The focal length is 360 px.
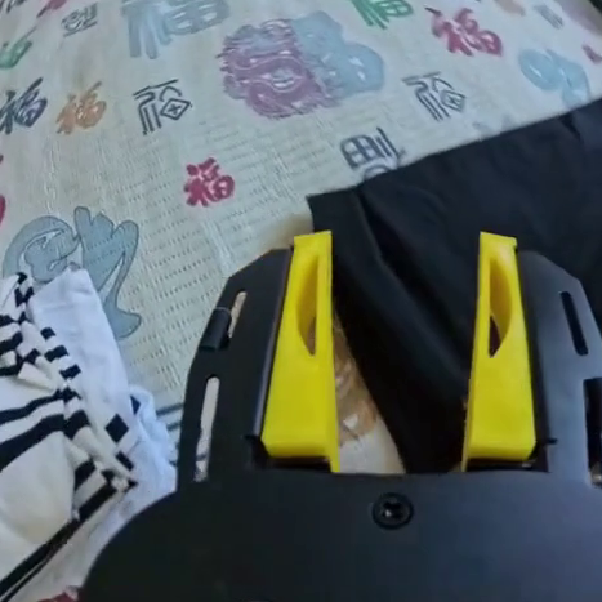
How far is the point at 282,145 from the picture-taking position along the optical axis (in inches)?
13.44

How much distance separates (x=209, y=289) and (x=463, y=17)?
1.705ft

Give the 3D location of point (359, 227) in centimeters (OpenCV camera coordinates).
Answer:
(4.8, -6.1, 29.8)

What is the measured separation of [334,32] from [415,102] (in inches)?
5.88

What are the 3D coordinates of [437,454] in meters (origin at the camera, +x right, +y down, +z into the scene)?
(0.105, 0.132, 0.278)

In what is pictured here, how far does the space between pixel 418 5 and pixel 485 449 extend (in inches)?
22.82

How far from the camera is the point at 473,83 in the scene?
0.36 metres

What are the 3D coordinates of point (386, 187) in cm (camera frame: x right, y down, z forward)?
(7.7, -10.4, 31.5)

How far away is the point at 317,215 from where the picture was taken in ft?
1.01

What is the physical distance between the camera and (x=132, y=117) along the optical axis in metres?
0.34

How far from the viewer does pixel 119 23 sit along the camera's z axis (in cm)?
37.4

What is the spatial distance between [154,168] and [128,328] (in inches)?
5.86

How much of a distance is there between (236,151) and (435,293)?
0.758 ft

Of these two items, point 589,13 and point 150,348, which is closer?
point 150,348

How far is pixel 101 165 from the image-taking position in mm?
330

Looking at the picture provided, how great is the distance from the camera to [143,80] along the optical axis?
0.35m

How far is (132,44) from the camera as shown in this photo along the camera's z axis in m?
0.36

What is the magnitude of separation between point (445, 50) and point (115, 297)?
1.580ft

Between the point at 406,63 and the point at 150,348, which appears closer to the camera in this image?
the point at 150,348

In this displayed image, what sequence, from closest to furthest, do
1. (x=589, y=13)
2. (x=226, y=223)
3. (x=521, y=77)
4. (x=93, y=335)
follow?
(x=93, y=335) < (x=226, y=223) < (x=521, y=77) < (x=589, y=13)

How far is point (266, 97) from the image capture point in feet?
1.15

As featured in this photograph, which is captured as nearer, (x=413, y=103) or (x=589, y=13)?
(x=413, y=103)

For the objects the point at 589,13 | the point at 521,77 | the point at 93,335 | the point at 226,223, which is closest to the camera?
the point at 93,335
